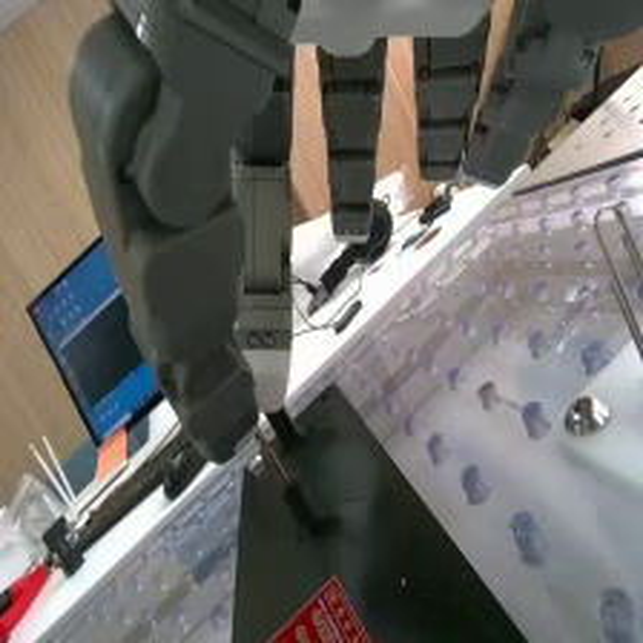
(1) Where along the depth axis is the point at 569,475, counting from the camera?
[A] 2.1 centimetres [B] 4.5 centimetres [C] 9.6 centimetres [D] 1.0 centimetres
Solution: C
(2) is the point at 156,509 more distant from the lens than the point at 41,403
[A] Yes [B] No
Solution: B
(3) When you look at this picture and think about how far things are from the camera, which would you say is nearer, the point at 7,374 or the point at 434,277?
[A] the point at 434,277 [B] the point at 7,374
Solution: A
(4) how far apart the point at 322,277 and the point at 518,558
[A] 20.2 centimetres [B] 85.8 centimetres [C] 41.7 centimetres
Solution: B
(5) So how far away from us is the point at 322,277 in this picture?
[A] 93.9 centimetres [B] 22.8 centimetres [C] 36.5 centimetres [D] 58.5 centimetres
Solution: A
